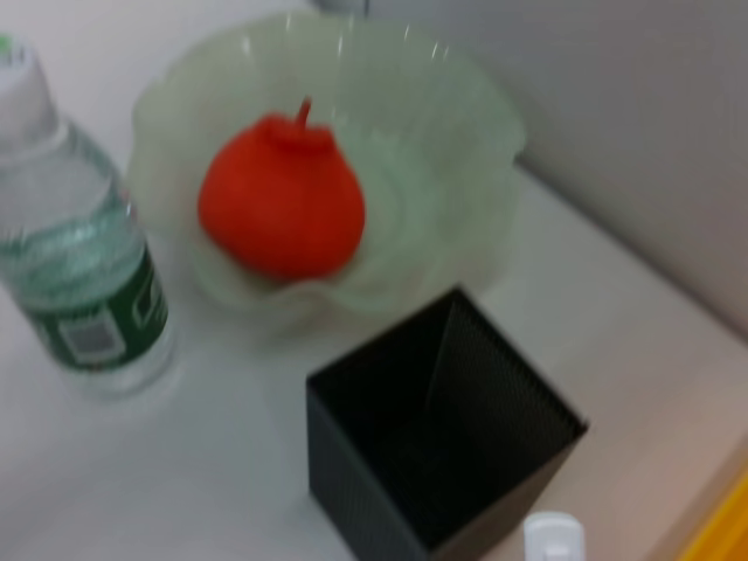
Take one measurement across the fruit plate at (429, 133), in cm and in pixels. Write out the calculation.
True span: about 20.6 cm
Edges: (134, 143), (516, 191)
Span in pixels = sqrt((516 - 134)^2 + (191 - 143)^2) = 385 px
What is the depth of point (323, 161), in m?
0.375
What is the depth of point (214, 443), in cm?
34.4
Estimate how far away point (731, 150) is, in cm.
35.2
